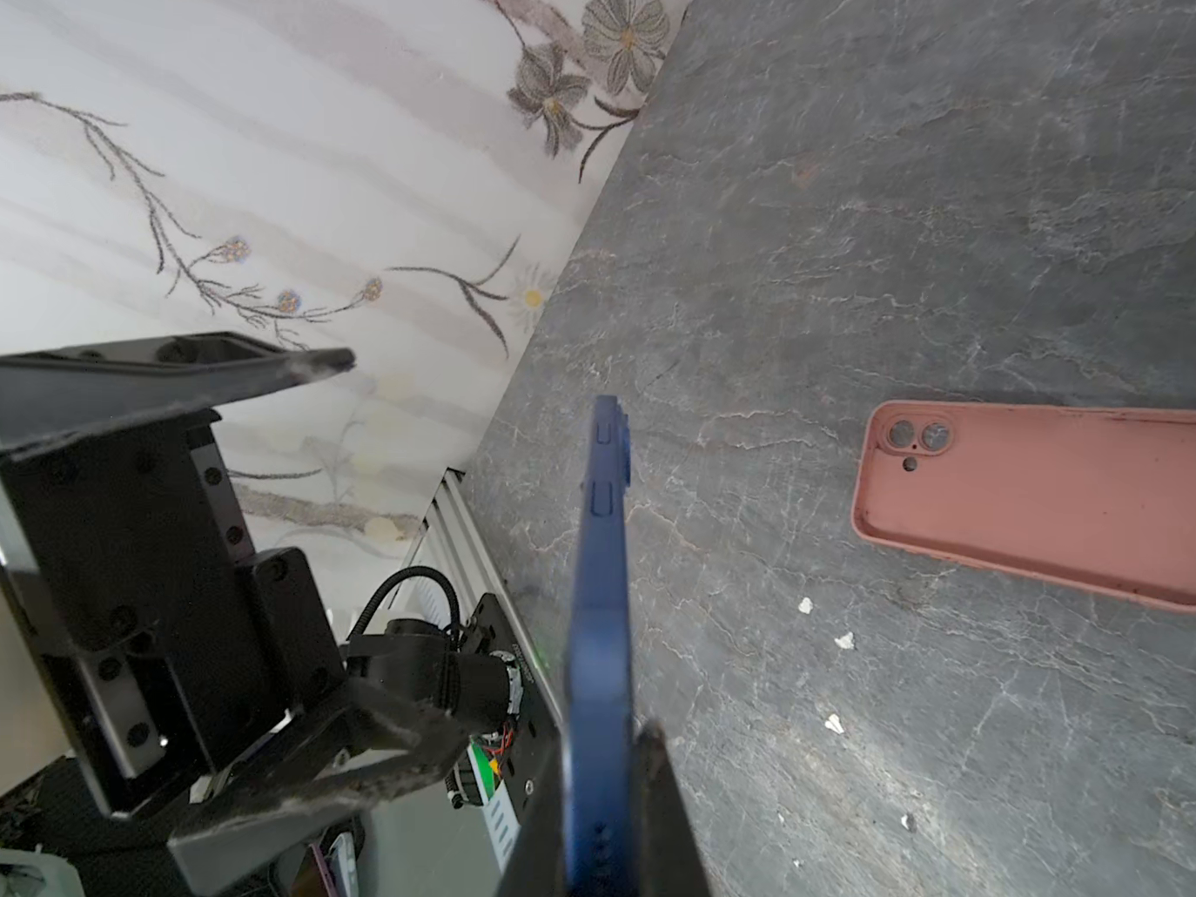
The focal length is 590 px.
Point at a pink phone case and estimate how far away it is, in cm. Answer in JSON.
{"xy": [1058, 505], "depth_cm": 26.8}
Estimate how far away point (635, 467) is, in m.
0.499
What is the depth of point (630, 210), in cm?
61.0
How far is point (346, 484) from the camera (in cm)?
72.9
